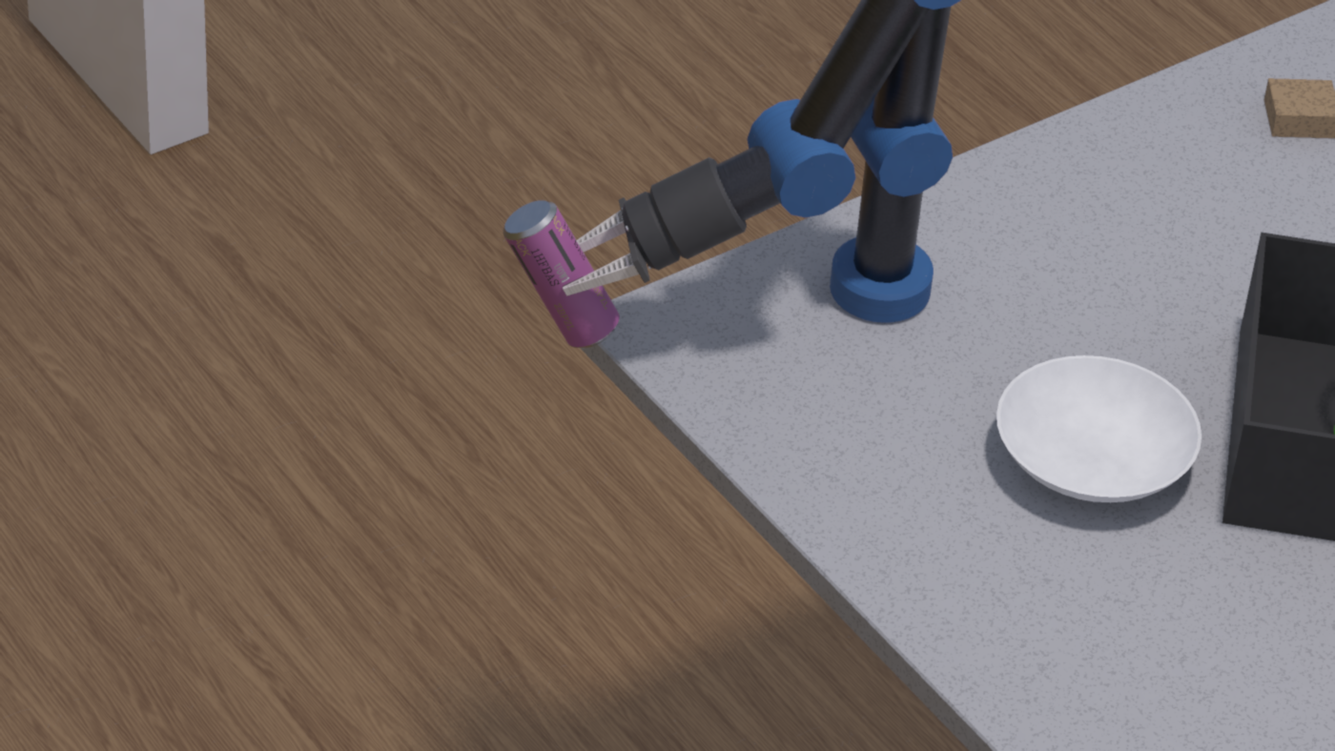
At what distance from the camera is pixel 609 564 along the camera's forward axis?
4589mm

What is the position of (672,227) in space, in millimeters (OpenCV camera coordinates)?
(5, -130, 3338)

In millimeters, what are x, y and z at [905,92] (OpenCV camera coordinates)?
(209, -249, 3358)

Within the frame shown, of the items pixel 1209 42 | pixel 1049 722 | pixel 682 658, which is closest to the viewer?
pixel 1049 722

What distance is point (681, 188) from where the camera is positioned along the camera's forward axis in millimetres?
3341

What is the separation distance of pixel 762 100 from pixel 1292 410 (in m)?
1.900

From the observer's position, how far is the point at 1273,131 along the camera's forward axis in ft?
12.300

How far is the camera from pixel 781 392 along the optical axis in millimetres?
3444

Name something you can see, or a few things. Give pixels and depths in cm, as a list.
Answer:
- box (1301, 108): 374.4 cm

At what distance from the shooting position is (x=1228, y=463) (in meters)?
3.392

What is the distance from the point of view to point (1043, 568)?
329.7cm

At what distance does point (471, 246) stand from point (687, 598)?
68.4 centimetres

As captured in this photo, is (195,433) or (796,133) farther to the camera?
(195,433)

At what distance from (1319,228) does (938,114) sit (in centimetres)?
164.0

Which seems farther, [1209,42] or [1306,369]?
[1209,42]

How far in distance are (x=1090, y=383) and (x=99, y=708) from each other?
1.440 meters

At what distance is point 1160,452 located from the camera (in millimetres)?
3398

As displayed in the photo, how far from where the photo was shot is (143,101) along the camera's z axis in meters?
5.051
